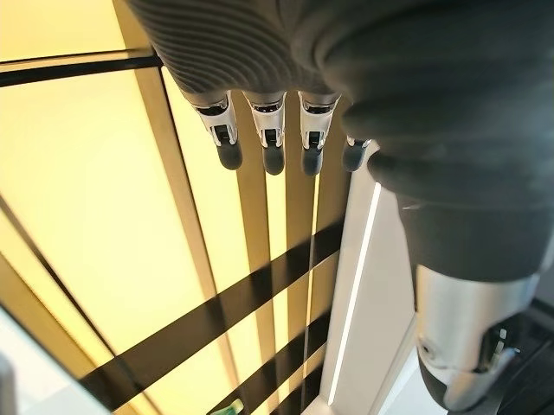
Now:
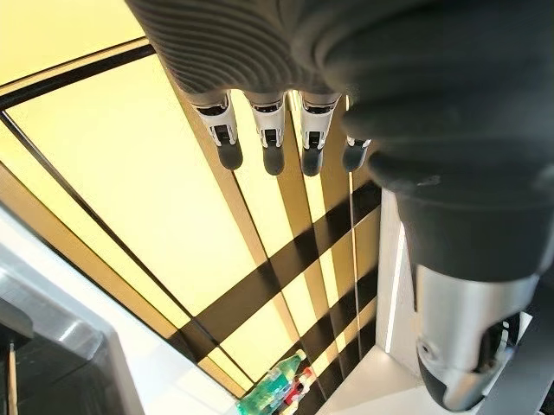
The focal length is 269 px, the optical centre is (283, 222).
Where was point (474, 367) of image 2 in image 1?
on the gripper
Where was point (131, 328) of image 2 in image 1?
[33, 366]
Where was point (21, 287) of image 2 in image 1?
out of view
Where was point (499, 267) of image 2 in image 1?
on the gripper
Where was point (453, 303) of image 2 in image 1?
on the gripper
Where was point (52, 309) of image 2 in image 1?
out of view
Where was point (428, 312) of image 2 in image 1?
on the gripper
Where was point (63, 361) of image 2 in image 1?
out of view
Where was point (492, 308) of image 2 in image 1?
on the gripper
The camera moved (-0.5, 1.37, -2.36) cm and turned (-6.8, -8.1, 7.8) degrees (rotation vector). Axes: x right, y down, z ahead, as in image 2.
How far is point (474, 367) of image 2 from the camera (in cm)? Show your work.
In image 1: it moves with the camera, so can't triangulate
Depth ≈ 8.7 cm
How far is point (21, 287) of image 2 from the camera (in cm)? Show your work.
In image 1: out of view, so can't triangulate
Depth ≈ 31.3 cm
